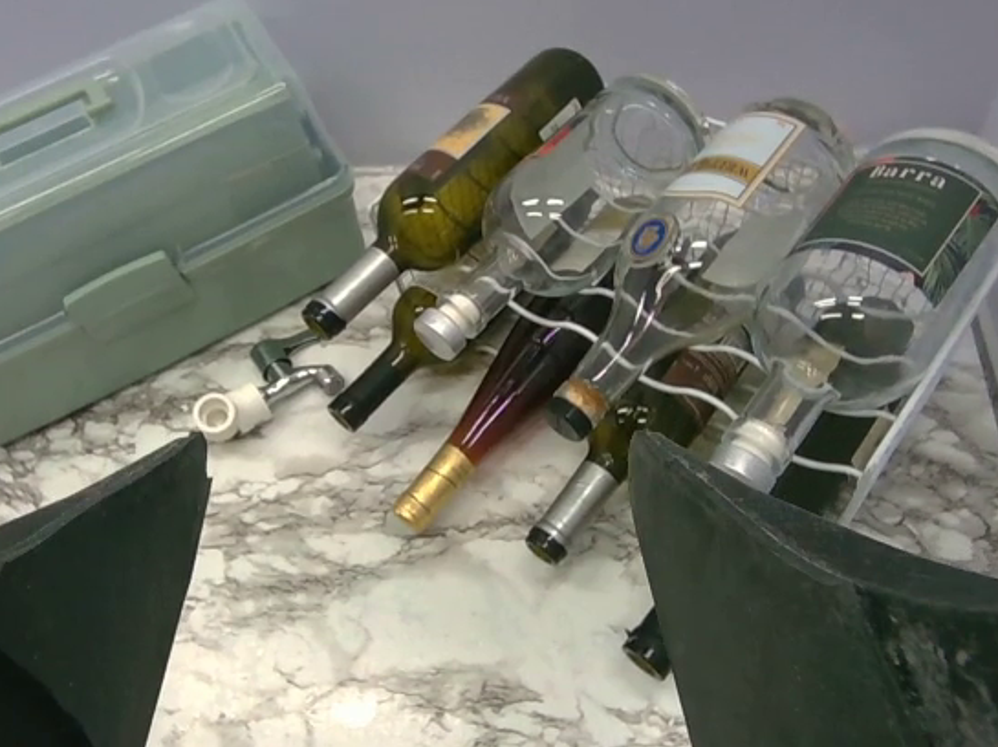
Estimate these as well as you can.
Prompt: Working leftmost-first in the camera view, which should be grasped before the other, the white label at pixel (744, 151) or the wine bottle at pixel (537, 359)?
A: the white label
B: the wine bottle
Response: B: the wine bottle

Prompt: If the wine bottle at pixel (537, 359) drifted to the left in the image and the white label at pixel (744, 151) didn't move, would the two get closer horizontally?
A: no
B: yes
Response: A: no

